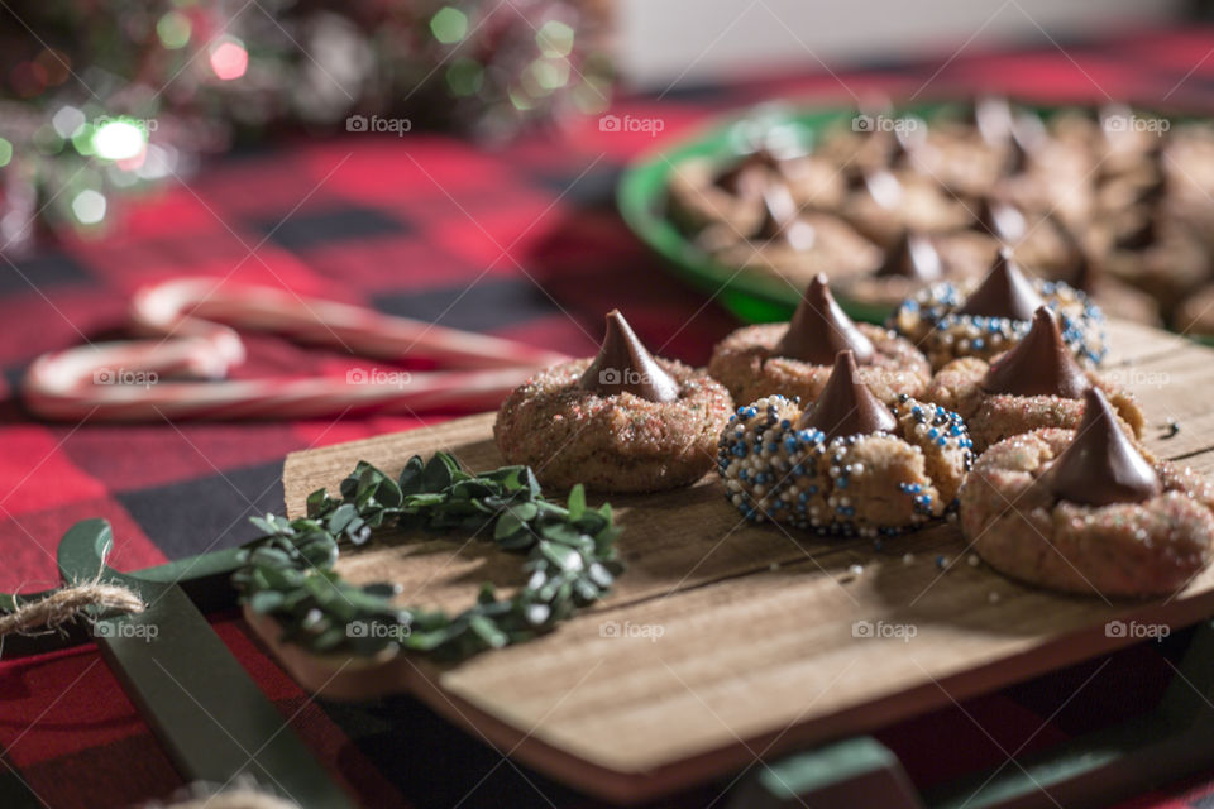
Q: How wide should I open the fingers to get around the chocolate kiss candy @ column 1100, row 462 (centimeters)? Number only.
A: 2.0
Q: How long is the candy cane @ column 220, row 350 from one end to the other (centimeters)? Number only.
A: 14.7
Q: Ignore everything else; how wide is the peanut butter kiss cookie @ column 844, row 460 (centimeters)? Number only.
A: 4.7
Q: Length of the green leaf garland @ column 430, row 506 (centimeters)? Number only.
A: 6.9
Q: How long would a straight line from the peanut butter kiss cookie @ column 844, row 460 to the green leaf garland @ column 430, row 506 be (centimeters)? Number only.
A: 7.8
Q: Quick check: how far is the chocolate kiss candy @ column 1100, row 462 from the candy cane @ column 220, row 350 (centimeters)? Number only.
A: 28.8
